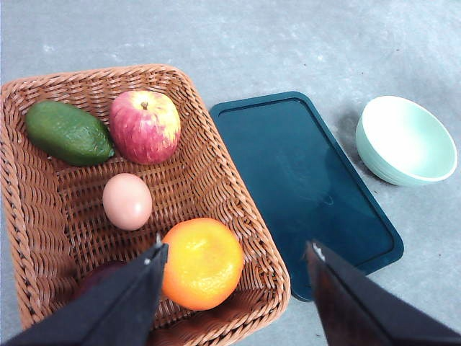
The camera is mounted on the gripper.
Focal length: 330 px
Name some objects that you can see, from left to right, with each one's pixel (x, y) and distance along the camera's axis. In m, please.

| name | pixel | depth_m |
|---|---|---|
| brown wicker basket | [58, 229] | 0.302 |
| brown egg | [127, 200] | 0.299 |
| red apple | [145, 127] | 0.315 |
| orange fruit | [204, 266] | 0.266 |
| dark blue tray | [304, 187] | 0.416 |
| light green bowl | [400, 141] | 0.509 |

